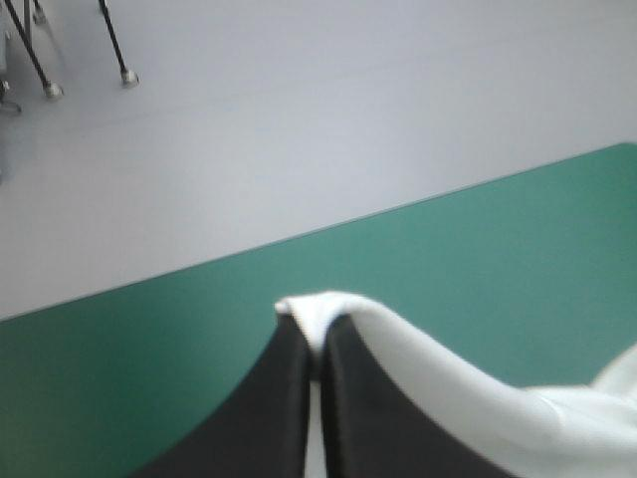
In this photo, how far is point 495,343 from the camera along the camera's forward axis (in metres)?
0.592

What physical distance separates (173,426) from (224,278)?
0.197m

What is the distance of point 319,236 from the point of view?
0.714 meters

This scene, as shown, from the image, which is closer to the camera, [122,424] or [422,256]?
[122,424]

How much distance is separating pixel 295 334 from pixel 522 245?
0.661 m

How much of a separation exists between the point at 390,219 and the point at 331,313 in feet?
2.074

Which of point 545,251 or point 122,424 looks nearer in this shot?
point 122,424

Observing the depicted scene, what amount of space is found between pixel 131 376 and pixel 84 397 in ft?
0.172

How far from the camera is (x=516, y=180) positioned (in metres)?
0.787

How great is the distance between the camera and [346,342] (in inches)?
3.91

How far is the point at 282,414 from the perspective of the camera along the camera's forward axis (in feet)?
0.244

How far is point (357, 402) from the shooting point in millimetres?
78

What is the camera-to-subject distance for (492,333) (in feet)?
1.973

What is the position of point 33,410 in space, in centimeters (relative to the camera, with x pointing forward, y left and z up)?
(54.2, 30.6, -21.4)

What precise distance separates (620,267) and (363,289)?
347 mm

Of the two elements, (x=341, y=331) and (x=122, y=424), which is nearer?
(x=341, y=331)

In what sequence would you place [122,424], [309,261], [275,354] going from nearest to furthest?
1. [275,354]
2. [122,424]
3. [309,261]

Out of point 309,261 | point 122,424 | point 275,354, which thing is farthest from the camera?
point 309,261

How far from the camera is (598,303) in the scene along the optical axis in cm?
62.8

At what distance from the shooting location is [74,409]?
0.543 m

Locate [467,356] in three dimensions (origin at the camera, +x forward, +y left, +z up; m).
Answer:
(0.581, -0.179, -0.166)

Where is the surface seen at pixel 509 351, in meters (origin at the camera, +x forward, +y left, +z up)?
(0.585, -0.230, -0.161)

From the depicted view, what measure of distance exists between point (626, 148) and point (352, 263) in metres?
0.534
